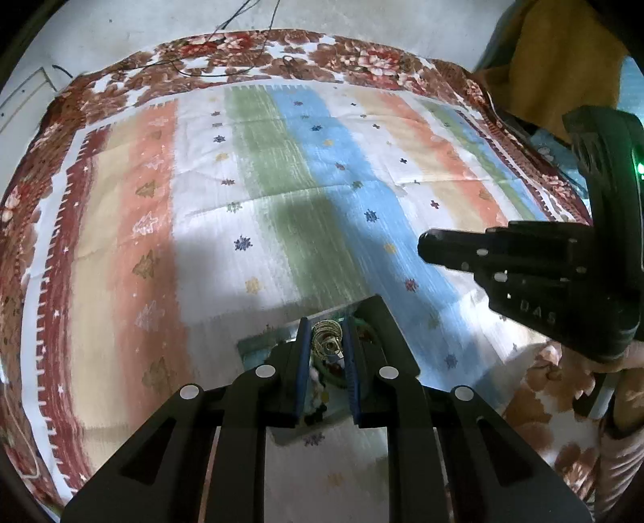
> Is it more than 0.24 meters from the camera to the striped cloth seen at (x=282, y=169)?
yes
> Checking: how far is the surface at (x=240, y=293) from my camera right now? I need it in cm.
26.5 centimeters
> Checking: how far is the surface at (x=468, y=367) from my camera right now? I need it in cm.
27.3 centimeters
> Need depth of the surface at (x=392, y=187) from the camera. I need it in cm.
40.6 centimeters
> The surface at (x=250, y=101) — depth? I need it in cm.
45.0 centimeters
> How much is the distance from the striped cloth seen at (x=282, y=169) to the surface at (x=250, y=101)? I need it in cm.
25.5 centimeters
